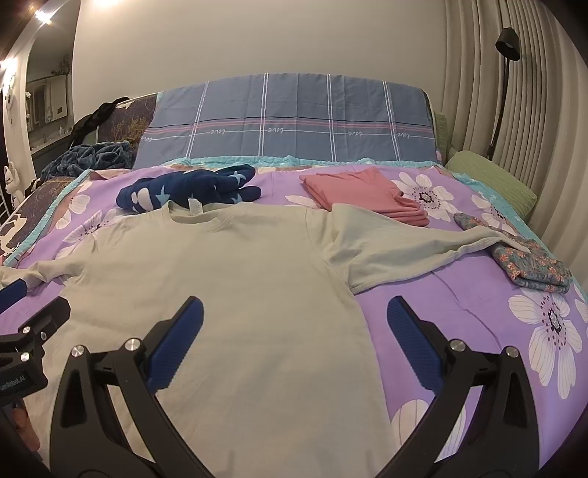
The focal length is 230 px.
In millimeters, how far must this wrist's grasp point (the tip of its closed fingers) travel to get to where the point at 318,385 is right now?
104

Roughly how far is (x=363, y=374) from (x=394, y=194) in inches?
16.52

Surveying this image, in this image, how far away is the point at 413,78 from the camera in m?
1.032

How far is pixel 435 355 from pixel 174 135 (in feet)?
3.614

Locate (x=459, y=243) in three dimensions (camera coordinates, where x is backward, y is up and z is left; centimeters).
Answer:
(-30.3, -1.7, -27.5)

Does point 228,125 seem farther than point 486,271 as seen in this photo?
Yes

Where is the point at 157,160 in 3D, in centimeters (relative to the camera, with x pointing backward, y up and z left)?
(-81.0, 31.6, 58.9)

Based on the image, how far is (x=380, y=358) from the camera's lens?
0.182 m

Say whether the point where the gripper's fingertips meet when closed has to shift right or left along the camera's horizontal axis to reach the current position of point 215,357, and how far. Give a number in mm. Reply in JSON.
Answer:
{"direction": "left", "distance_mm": 76}

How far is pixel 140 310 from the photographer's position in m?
0.220

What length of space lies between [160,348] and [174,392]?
0.142 meters

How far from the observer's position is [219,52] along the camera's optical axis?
35.86 inches

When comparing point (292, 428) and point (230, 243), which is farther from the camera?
point (230, 243)

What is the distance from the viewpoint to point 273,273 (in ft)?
0.916

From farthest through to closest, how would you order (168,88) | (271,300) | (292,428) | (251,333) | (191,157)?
(168,88) → (191,157) → (271,300) → (251,333) → (292,428)

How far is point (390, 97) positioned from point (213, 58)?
3.243 ft

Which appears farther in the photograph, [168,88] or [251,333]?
[168,88]

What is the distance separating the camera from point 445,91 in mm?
1042

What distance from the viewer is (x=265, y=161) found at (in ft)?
2.810

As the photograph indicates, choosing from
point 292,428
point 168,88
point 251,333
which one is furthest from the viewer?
point 168,88

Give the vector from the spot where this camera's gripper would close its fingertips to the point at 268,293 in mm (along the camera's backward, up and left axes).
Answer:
(-124, -32, 30)

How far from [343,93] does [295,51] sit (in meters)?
0.396

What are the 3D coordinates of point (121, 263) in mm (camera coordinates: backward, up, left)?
(-282, -47, 276)

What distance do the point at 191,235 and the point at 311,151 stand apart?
715 millimetres

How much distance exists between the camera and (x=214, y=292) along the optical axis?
25.4cm

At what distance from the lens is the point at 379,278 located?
0.266 metres

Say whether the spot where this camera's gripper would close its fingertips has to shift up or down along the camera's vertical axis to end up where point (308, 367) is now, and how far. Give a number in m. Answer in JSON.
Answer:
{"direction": "down", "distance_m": 0.085}
